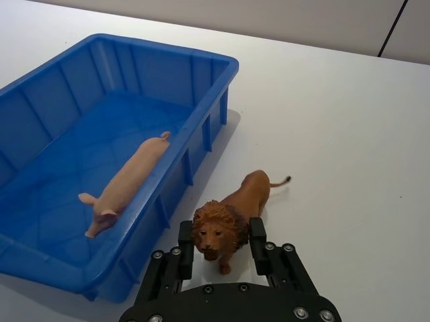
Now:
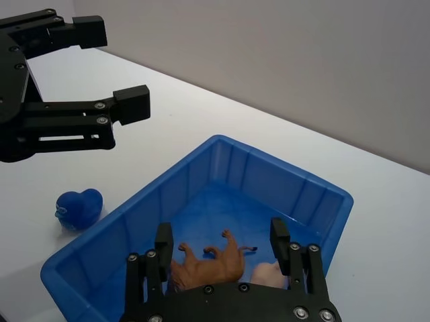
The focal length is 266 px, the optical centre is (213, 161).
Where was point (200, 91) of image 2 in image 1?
[100, 16]
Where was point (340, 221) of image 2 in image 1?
[222, 81]
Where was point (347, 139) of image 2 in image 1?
[258, 33]
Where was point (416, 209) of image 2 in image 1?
[323, 79]
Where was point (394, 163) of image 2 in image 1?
[306, 45]
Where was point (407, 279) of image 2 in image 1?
[310, 135]
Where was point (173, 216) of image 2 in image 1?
[65, 129]
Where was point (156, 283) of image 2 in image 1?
on the gripper
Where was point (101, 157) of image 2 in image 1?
out of view
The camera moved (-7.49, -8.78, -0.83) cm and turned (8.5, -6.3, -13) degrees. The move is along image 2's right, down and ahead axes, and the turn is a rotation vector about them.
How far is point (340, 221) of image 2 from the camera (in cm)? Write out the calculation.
In image 1: (222, 81)
Lens distortion: small
With the camera's turn undone = (222, 81) rotated by (-8.5, 6.3, 13) degrees = (264, 129)
Shift in y = 129 - 221 = -92 px
Pixels from centre = 129 - 161 = -32 px
Depth = (focal length · move down - pixels from centre · move ahead) / shift = (266 · (-8.78) - (-32) · (-0.83)) / (-92) = (-2335.48 - 26.56) / (-92) = -2362.04 / (-92) = 25.7 cm
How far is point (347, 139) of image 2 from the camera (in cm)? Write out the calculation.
In image 1: (258, 33)
Lens distortion: small
With the camera's turn undone = (258, 33) rotated by (-8.5, 6.3, 13) degrees = (308, 91)
Shift in y = 91 - 139 = -48 px
Pixels from centre = 91 - 161 = -70 px
Depth = (focal length · move down - pixels from centre · move ahead) / shift = (266 · (-8.78) - (-70) · (-0.83)) / (-48) = (-2335.48 - 58.1) / (-48) = -2393.58 / (-48) = 49.9 cm
